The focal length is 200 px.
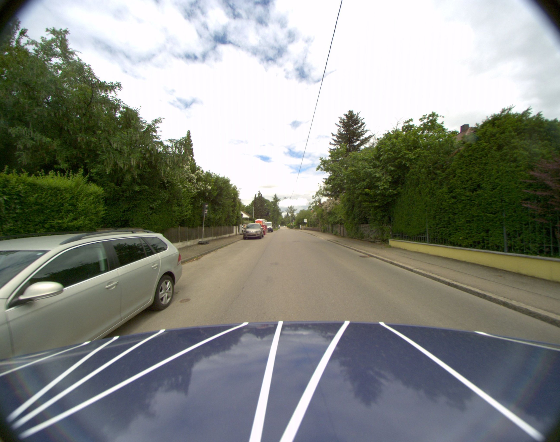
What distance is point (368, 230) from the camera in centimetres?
1361

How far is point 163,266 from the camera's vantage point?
377 cm

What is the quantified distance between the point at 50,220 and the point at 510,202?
11803 mm

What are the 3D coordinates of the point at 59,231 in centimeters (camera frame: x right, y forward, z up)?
(-576, 511, -21)

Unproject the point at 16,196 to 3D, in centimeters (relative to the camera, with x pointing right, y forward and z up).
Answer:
(-575, 427, 57)

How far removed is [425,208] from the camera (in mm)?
8237

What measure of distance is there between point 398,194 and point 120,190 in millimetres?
13064

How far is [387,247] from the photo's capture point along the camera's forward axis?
11.1 m

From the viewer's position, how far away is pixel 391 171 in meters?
9.92

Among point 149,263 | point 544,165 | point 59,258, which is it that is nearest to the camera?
point 59,258

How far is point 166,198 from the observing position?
9.27 metres

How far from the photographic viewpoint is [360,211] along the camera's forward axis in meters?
13.9

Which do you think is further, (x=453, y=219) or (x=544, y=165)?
(x=453, y=219)

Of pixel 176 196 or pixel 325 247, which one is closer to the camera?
pixel 176 196

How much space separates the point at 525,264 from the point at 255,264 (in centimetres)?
775

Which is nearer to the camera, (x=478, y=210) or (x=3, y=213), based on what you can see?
(x=3, y=213)

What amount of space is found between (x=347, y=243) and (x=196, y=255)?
10202 millimetres

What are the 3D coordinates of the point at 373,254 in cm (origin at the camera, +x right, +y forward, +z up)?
(444, 951, -152)

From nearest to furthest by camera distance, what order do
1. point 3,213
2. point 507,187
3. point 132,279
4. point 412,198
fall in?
point 132,279 → point 3,213 → point 507,187 → point 412,198

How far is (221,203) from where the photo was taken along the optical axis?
16.8 m

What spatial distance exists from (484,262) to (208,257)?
10498 millimetres

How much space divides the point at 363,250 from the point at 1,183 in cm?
1266

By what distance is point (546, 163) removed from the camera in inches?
186
